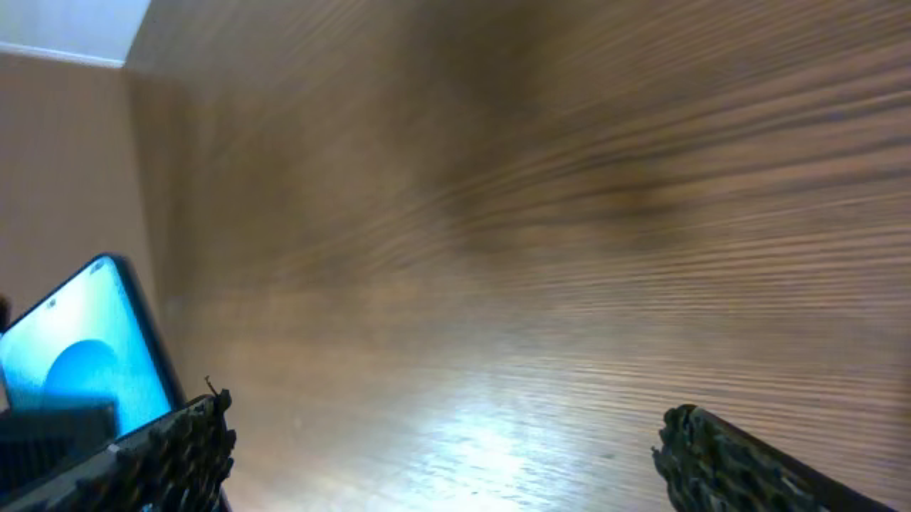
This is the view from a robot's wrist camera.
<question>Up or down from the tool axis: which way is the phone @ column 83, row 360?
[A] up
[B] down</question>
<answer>B</answer>
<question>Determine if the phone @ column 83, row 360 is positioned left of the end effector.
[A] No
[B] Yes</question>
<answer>B</answer>
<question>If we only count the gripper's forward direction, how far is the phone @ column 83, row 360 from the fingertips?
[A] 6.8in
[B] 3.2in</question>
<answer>B</answer>
